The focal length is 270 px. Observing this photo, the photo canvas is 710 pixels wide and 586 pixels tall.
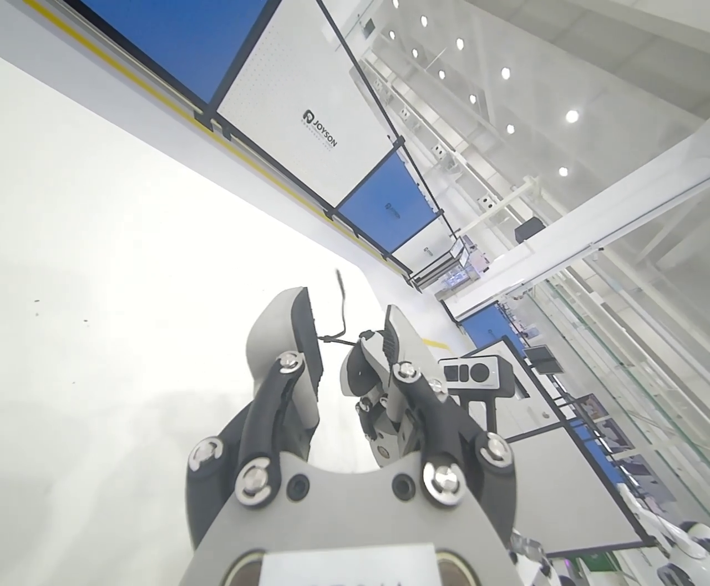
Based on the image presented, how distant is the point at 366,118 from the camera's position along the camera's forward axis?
2.070 m

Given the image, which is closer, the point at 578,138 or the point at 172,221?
the point at 172,221

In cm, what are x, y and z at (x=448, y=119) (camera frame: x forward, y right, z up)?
(527.7, 205.0, 405.7)

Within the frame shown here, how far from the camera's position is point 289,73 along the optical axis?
173.1 cm

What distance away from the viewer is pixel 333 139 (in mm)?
2143

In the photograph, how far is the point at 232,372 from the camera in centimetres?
26.4

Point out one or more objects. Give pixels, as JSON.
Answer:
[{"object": "thin black zip tie", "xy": [341, 300]}]

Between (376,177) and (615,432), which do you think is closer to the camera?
(376,177)

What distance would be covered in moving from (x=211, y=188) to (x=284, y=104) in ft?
6.598

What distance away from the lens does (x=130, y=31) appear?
1.357 meters

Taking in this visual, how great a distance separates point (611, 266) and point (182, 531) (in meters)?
5.765

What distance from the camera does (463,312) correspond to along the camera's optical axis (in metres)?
3.825

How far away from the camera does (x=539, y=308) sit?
438.7 centimetres

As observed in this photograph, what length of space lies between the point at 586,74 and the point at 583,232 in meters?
2.034

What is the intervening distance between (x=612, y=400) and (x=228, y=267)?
18.361 ft

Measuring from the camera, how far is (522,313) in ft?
14.620

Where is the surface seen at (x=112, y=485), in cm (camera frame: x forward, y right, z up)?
(15.5, -15.4, -11.2)

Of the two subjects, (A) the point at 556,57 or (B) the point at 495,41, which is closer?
(A) the point at 556,57
